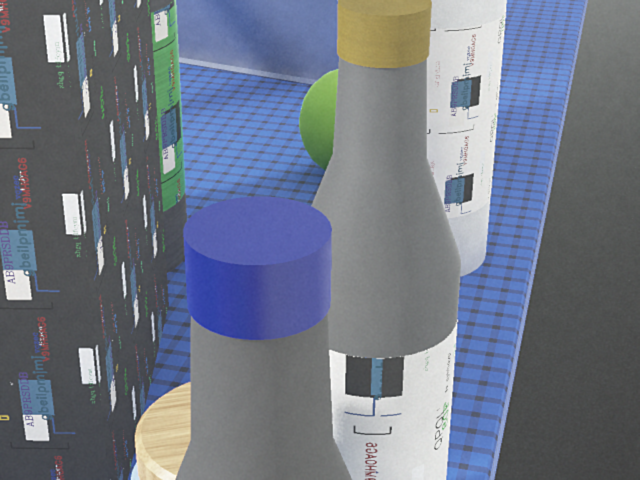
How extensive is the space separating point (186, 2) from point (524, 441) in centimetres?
103.1

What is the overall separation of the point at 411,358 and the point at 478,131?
265 millimetres

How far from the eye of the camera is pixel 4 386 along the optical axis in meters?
0.46

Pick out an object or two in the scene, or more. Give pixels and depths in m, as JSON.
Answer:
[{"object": "bottle", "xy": [388, 251], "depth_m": 0.395}]

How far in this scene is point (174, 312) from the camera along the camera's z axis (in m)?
0.65

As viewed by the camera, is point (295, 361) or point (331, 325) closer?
point (295, 361)

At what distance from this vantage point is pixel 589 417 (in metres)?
1.80

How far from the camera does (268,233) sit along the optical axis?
240mm

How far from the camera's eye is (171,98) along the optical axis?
25.67 inches

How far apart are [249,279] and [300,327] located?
0.64 inches

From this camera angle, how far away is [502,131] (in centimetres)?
87.9

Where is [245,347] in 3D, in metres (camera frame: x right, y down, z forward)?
(-0.015, 0.021, 0.238)

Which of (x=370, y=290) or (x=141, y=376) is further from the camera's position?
(x=141, y=376)

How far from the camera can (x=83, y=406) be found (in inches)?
18.22

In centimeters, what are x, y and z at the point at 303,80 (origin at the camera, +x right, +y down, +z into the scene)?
(-1.3, -12.8, 95.9)

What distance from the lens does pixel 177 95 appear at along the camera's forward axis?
660 mm

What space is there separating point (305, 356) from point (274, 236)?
26 mm

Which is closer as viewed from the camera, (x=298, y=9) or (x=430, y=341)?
(x=430, y=341)
